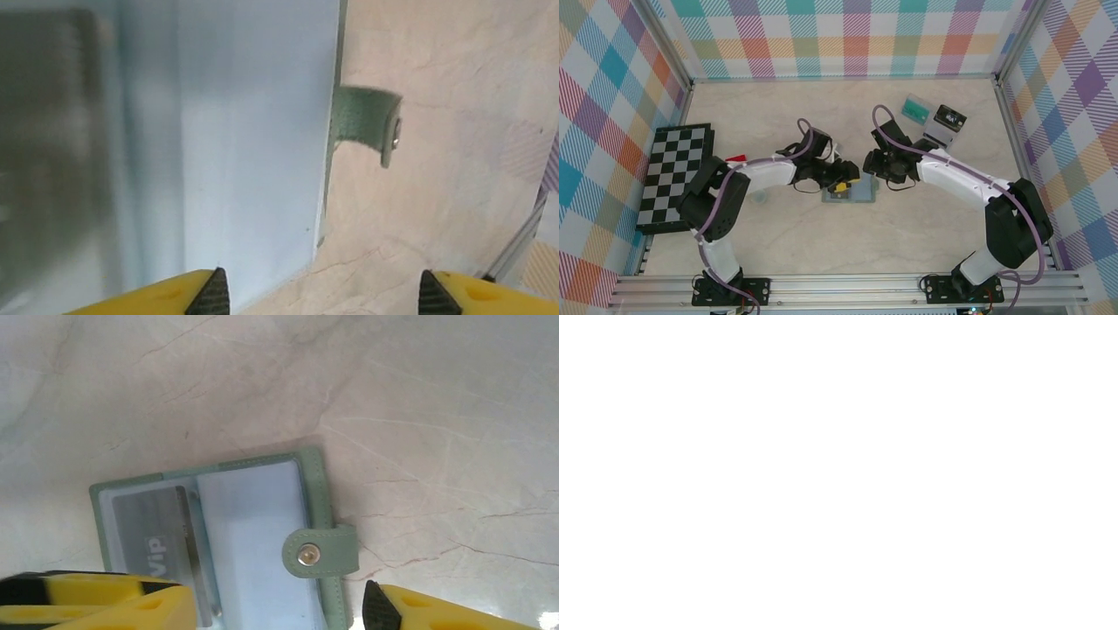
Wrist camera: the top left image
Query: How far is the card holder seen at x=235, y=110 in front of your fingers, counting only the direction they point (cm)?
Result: Roughly 4.3 centimeters ahead of the tips.
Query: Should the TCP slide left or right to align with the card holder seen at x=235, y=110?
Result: Left, judging by the image.
